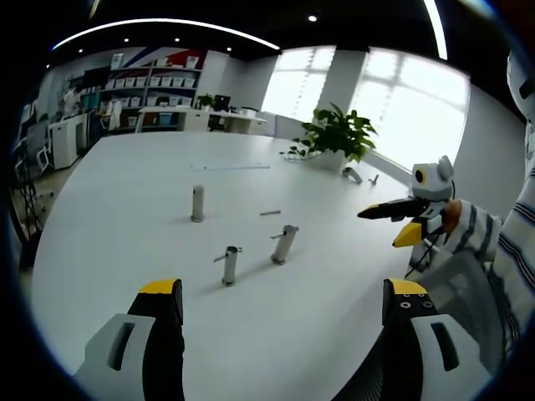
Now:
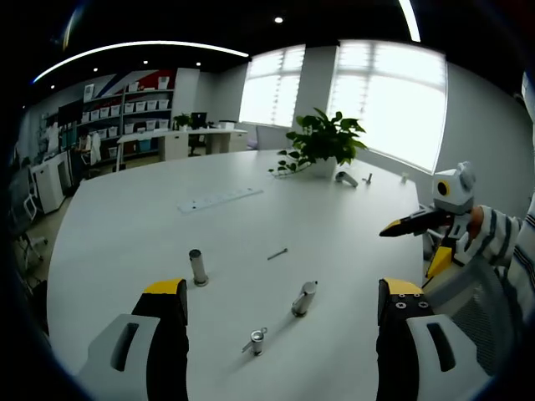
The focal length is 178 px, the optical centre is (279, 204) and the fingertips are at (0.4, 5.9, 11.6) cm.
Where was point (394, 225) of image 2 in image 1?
[372, 208]
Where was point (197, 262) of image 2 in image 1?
[198, 199]
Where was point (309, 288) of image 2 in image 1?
[289, 231]
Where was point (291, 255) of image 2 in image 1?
[283, 217]
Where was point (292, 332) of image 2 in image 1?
[268, 274]
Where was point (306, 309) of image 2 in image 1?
[284, 257]
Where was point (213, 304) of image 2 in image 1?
[202, 236]
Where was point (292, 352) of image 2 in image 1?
[262, 290]
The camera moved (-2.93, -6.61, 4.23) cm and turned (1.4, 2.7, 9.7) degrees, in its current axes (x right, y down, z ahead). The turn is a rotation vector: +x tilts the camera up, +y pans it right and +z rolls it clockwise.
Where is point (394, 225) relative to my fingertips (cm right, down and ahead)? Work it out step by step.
In image 1: (372, 208)
Lens distortion: too large to triangulate
Depth by eye ≈ 27.2 cm
Right of the camera ≈ 20.7 cm
Down from the camera ≈ 3.9 cm
Offset = (right, down, depth) - fingertips = (20.7, 3.9, 27.2) - (0.4, 5.9, 11.6) = (20.3, -2.0, 15.6) cm
Between the fingers? no
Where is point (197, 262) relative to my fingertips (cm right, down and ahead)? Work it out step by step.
In image 1: (198, 199)
Lens distortion: too large to triangulate
Depth by eye ≈ 22.6 cm
Right of the camera ≈ -11.8 cm
Down from the camera ≈ 8.4 cm
Offset = (right, down, depth) - fingertips = (-11.8, 8.4, 22.6) - (0.4, 5.9, 11.6) = (-12.2, 2.5, 11.0) cm
Between the fingers? no
